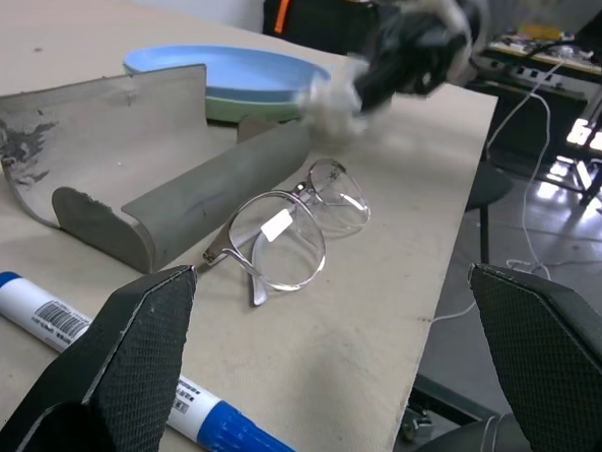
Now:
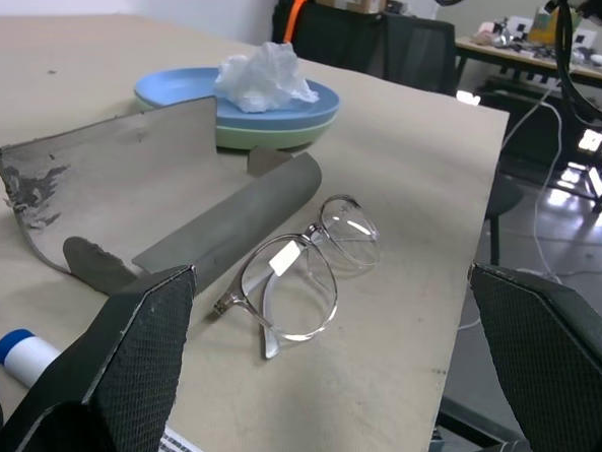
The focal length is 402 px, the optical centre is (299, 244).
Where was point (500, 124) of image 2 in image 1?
[489, 107]
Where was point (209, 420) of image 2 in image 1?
[198, 358]
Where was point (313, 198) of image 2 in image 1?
[302, 165]
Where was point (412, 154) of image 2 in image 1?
[401, 131]
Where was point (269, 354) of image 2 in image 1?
[257, 302]
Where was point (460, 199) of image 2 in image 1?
[447, 172]
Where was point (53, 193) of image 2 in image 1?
[41, 149]
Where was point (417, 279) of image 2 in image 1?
[404, 240]
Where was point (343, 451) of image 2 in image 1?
[329, 387]
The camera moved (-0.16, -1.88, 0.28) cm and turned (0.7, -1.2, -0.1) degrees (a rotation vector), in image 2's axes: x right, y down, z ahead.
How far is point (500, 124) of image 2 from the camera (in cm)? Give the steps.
In image 1: (489, 107)
Lens distortion: small
With the camera's turn undone = (489, 107) rotated by (-0.7, 1.2, 0.1) degrees = (499, 111)
Shift in y = 111 - 124 = -13 px
Pixels from centre = 111 - 244 = -133 px
Depth = (focal length * move down - pixels from centre * move ahead) / shift = (402 * (-1.88) - (-133) * 0.28) / (-13) = (-755.76 - (-37.24)) / (-13) = -718.52 / (-13) = 55.3 cm
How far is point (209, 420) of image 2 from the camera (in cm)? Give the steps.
In image 1: (198, 358)
Lens distortion: small
With the camera's turn undone = (198, 358) rotated by (-0.7, 1.2, 0.1) degrees = (206, 363)
Shift in y = 363 - 420 = -57 px
Pixels from centre = 363 - 244 = 119 px
Depth = (focal length * move down - pixels from centre * move ahead) / shift = (402 * (-1.88) - 119 * 0.28) / (-57) = (-755.76 - 33.32) / (-57) = -789.08 / (-57) = 13.8 cm
